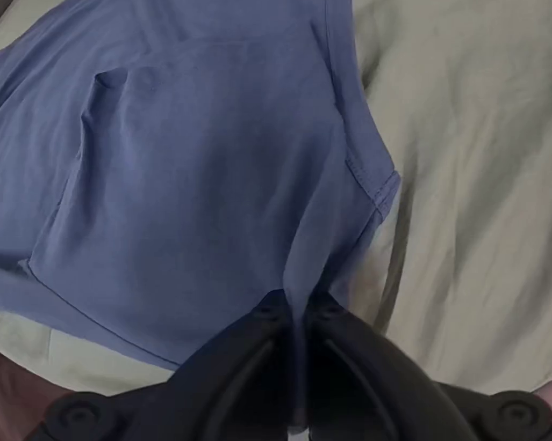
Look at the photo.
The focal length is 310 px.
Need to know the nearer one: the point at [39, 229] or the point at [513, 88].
The point at [513, 88]

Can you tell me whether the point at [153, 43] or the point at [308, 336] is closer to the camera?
The point at [308, 336]

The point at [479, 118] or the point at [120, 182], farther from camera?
The point at [120, 182]

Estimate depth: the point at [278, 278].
Approx. 13.3 cm

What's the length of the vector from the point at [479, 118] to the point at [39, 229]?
Approx. 29.2 cm

